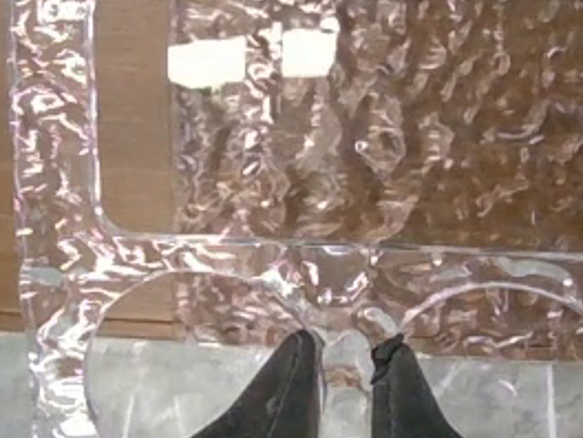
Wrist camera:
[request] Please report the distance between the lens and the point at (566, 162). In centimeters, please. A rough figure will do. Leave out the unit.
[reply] 14
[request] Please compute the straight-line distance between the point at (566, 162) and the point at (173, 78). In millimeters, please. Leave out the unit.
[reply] 58
